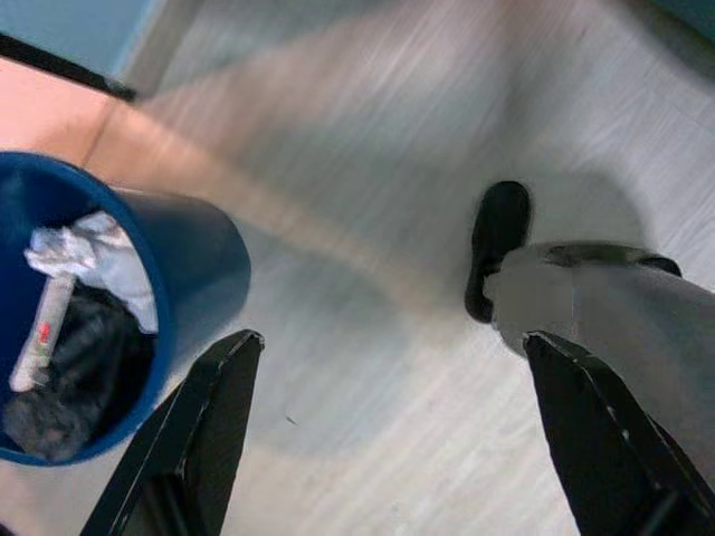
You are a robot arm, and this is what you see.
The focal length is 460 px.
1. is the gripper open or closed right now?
the gripper is open.
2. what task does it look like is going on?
probably putting trash in a bin
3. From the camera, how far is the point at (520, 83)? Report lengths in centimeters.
57.2
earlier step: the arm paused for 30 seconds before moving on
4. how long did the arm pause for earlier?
30 seconds
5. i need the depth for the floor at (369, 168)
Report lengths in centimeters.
60.6
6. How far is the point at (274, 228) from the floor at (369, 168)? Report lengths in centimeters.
15.6
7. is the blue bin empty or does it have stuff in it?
it has some stuff in it, but it isn't full to the top.
